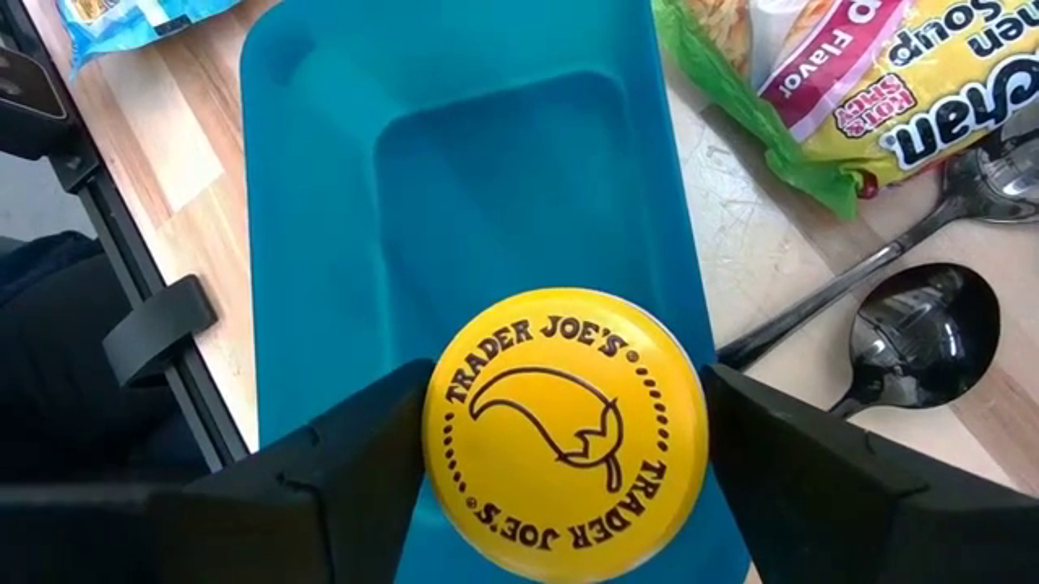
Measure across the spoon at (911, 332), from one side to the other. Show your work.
True size ≈ 4.4 cm
Edge pixels: (904, 272), (920, 407)
Apparent size = sqrt((920 - 904)^2 + (407 - 272)^2) = 136 px
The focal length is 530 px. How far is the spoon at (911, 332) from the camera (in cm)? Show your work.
Distance = focal length * true size / apparent size = 530 * 4.4 / 136 = 17.1 cm
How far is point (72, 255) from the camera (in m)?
0.59
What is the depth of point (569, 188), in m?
0.21
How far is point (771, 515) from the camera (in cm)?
8.0
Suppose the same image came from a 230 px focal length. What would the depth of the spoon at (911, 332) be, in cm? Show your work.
Distance = focal length * true size / apparent size = 230 * 4.4 / 136 = 7.4 cm
